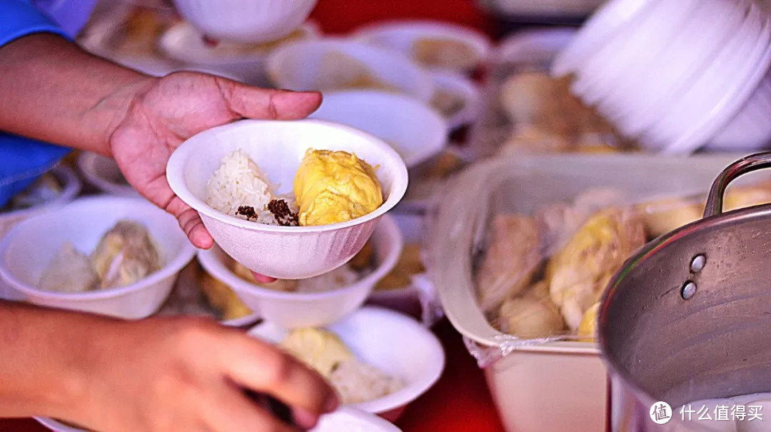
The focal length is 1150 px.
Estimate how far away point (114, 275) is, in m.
0.780
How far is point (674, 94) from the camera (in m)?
0.820
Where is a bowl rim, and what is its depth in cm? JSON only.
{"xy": [263, 228], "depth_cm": 58.7}
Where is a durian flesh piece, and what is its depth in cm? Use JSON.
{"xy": [592, 260], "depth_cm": 73.0}
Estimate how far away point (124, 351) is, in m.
0.520
